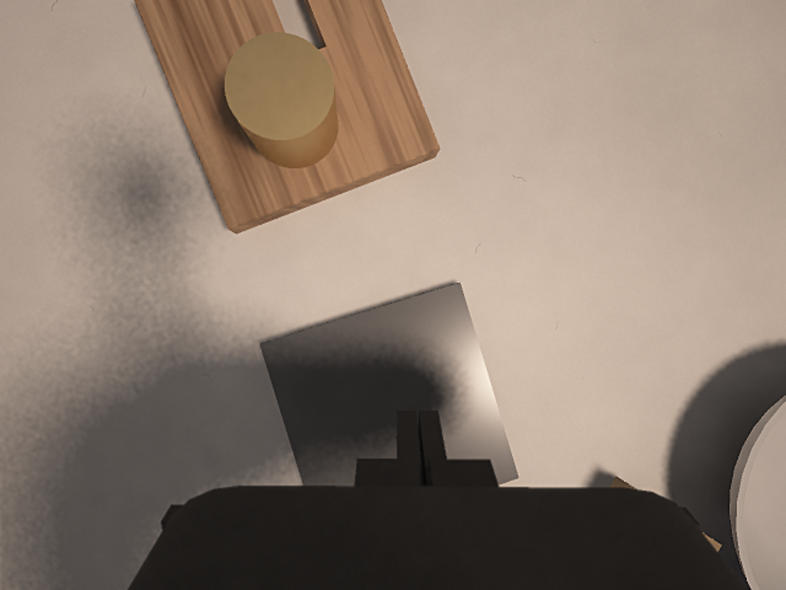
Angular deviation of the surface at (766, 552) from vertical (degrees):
60°
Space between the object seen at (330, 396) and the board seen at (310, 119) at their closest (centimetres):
4.7 cm
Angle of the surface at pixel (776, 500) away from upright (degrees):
90°
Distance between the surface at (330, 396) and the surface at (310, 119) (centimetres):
10.8 cm
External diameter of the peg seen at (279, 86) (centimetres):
3.6 cm
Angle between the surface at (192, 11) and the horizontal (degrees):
0°
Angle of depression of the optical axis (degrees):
86°
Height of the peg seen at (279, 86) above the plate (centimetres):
3.3 cm
